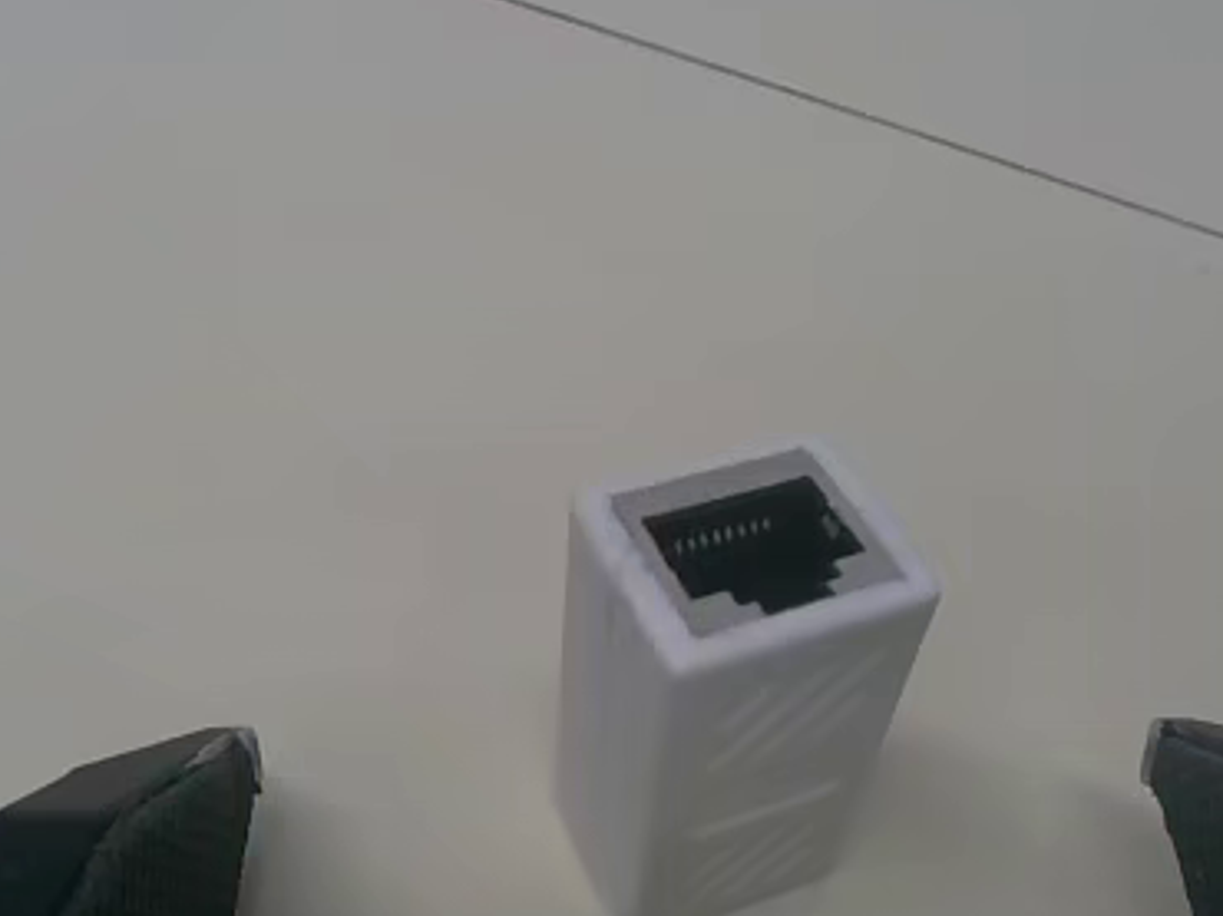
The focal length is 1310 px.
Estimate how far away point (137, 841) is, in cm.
7.5
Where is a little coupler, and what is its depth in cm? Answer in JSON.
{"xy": [738, 686], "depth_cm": 8.5}
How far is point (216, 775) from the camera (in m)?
0.089
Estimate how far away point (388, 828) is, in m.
0.111
